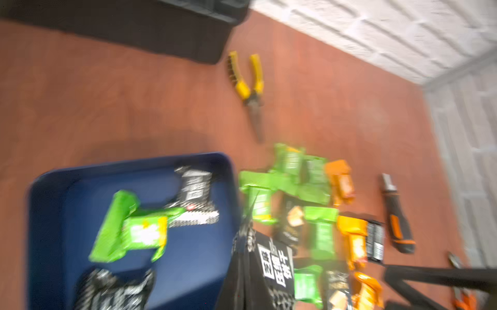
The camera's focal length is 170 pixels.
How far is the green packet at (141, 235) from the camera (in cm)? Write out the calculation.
Actual span ≈ 7.3 cm
Opposite edges: (103, 221), (165, 245)
Apparent span = √((165 - 103)² + (245 - 221)²) = 66 px
Depth = focal length × actual span / apparent span = 170 × 7.3 / 66 = 18.8 cm
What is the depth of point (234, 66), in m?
0.301
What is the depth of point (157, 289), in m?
0.204
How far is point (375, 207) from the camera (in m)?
0.377
